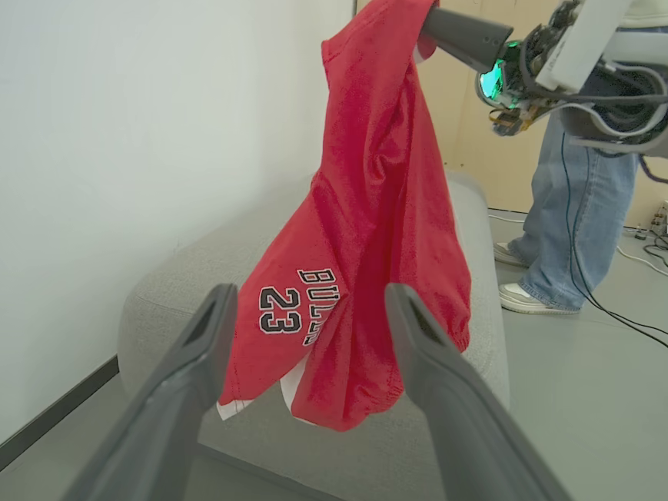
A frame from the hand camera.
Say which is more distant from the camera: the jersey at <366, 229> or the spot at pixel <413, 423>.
spot at pixel <413, 423>
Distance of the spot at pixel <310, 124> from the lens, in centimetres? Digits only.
163.1
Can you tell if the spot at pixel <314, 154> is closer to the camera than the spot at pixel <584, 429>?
No
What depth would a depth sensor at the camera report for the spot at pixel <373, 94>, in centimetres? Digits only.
24.8
